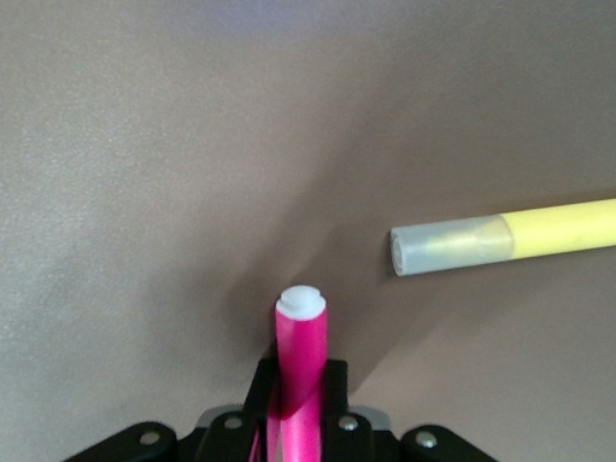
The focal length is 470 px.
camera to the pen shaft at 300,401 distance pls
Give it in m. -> Maybe 0.149 m.
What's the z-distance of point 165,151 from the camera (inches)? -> That's 5.3 in.
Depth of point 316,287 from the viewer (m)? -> Around 0.152 m.
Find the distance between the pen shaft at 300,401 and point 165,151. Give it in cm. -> Approximately 8.7 cm.
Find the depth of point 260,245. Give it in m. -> Approximately 0.146 m.
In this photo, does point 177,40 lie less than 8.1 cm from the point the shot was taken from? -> no
